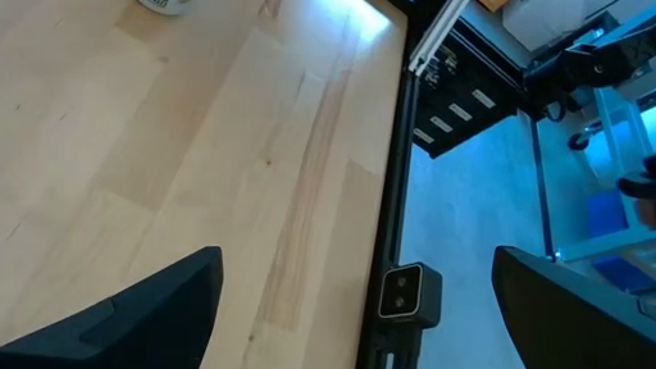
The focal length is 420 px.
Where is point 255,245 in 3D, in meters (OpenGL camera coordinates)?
(-0.057, -0.047, -0.321)

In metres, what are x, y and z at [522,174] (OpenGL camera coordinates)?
(1.087, 0.053, -2.355)

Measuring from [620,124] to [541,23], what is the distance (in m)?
1.020

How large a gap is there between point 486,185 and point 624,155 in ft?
2.551

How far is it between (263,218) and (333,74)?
0.202m

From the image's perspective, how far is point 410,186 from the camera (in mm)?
1757

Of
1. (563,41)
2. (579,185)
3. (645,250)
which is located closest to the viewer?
(645,250)

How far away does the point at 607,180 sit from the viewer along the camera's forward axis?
2689 millimetres

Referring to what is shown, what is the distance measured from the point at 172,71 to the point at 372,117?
0.722ft

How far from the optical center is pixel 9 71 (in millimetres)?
268

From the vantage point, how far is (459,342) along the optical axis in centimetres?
155.5

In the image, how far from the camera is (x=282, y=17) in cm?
44.7

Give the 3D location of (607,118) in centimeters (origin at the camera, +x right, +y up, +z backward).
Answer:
(158.9, 37.5, -239.2)

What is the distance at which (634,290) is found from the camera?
6.986ft

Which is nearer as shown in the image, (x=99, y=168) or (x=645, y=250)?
(x=99, y=168)

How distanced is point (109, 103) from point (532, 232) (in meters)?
2.253

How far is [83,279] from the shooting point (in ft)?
0.805

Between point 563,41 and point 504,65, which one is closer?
point 504,65

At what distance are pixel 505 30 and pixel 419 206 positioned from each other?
6.694ft

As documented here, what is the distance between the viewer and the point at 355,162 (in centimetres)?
42.4

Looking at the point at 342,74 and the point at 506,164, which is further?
the point at 506,164

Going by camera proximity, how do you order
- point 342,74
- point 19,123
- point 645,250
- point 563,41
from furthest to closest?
point 563,41, point 645,250, point 342,74, point 19,123

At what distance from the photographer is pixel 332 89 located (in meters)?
0.447
